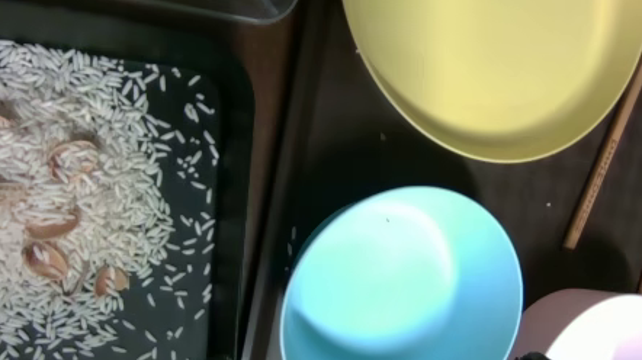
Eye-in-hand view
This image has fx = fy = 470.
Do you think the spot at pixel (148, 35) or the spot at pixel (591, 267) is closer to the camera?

spot at pixel (148, 35)

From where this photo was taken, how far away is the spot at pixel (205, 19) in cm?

21.6

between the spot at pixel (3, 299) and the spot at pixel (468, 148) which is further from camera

spot at pixel (468, 148)

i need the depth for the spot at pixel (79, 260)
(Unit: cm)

21.0

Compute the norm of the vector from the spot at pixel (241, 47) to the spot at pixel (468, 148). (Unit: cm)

12.1

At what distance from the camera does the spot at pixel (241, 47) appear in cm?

22.1

